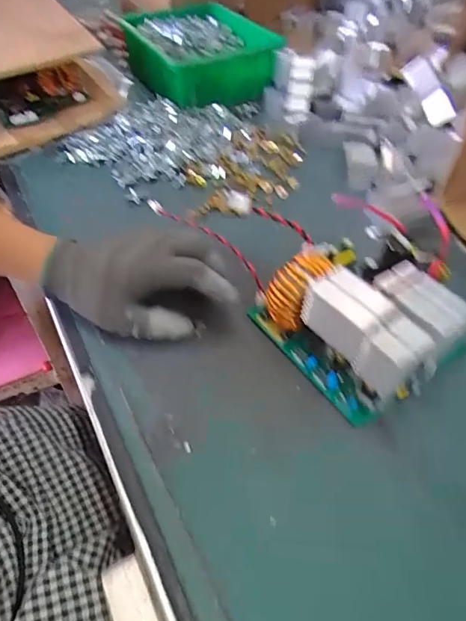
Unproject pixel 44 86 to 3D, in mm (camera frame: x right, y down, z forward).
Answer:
(-254, -301, 574)

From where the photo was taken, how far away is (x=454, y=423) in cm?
30.5

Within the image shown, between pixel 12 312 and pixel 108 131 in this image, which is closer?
pixel 108 131

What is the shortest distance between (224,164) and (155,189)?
0.290ft

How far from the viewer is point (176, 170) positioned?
1.676 feet

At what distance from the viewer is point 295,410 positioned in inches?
12.02

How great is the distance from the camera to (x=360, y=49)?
24.25 inches

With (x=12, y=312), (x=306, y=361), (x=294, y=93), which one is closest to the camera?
(x=306, y=361)

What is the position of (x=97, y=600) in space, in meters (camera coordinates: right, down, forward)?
(-0.120, 0.256, 0.365)

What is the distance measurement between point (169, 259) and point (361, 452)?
19.1 cm

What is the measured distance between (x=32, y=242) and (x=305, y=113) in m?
0.398

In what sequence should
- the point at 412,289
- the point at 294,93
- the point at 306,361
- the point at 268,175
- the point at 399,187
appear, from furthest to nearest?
the point at 294,93
the point at 268,175
the point at 399,187
the point at 306,361
the point at 412,289

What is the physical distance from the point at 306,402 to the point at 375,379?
0.170 feet

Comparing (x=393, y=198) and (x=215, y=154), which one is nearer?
(x=393, y=198)

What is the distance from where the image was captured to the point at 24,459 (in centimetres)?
46.3

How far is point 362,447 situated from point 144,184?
0.357 metres

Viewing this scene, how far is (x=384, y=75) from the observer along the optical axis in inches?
26.11

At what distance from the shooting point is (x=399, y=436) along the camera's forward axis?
0.295m

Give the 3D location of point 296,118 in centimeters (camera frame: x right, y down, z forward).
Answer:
(8.2, -25.0, 57.8)

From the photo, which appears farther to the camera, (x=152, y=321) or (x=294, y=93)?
(x=294, y=93)

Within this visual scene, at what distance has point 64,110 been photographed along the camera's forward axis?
576 millimetres

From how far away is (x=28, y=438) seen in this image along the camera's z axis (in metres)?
0.483

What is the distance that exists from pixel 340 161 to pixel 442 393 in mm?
319
